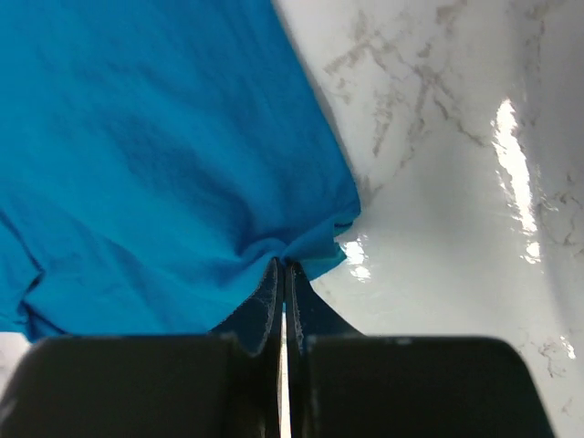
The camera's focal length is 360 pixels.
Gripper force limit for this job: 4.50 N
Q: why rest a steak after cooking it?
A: Resting lets the juices settle so less runs out when you cut it.
Q: is the blue cloth at x=155, y=155 nearer to camera compared to the surface at x=550, y=103
A: no
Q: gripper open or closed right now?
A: The gripper looks closed, with its fingertips together.
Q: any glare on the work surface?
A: Yes, there are bright reflections on the shiny marbled surface.
Q: Which is closer to where the photo was taken from, the surface at x=50, y=232 or the surface at x=525, y=35?
A: Looks like the surface at x=525, y=35.
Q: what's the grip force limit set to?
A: 4.50 N
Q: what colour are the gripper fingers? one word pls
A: Black
Q: Which is the closer of the two, the surface at x=48, y=226 or the surface at x=306, y=331?
A: Pretty sure it's the surface at x=306, y=331.
